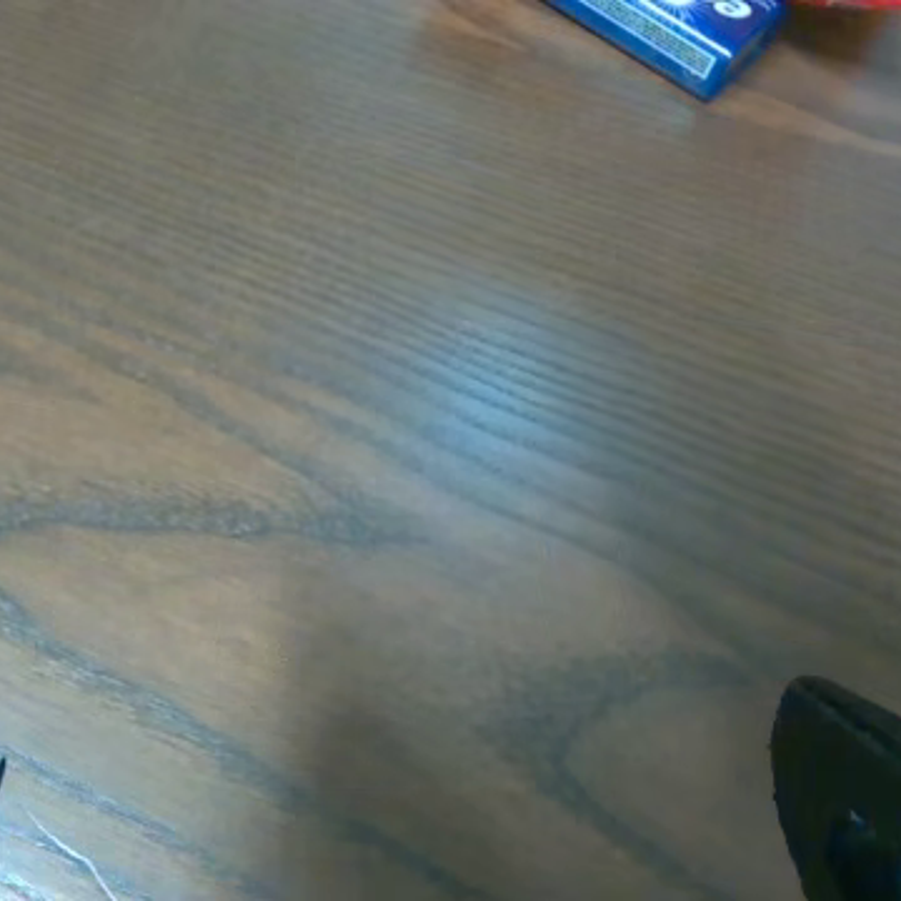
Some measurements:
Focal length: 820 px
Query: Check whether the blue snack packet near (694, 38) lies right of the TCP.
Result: yes
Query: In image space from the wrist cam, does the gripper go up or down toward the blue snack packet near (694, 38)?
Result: It has to go up to point at the blue snack packet near (694, 38).
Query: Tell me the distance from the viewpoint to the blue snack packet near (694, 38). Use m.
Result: Approximately 0.256 m.
